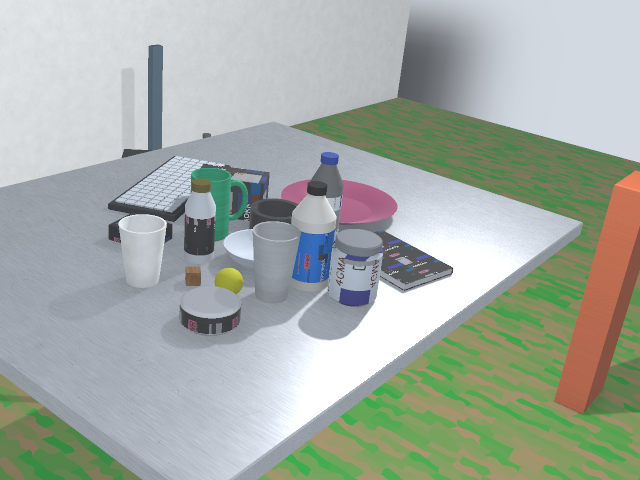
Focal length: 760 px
point x=364, y=279 range from camera:
112.2 centimetres
point x=340, y=295 depth from viewpoint:
113.8 centimetres
the keyboard at x=161, y=190 distance to camera:
144.7 centimetres
lens-to-bottle at x=313, y=239 distance:
113.9 centimetres
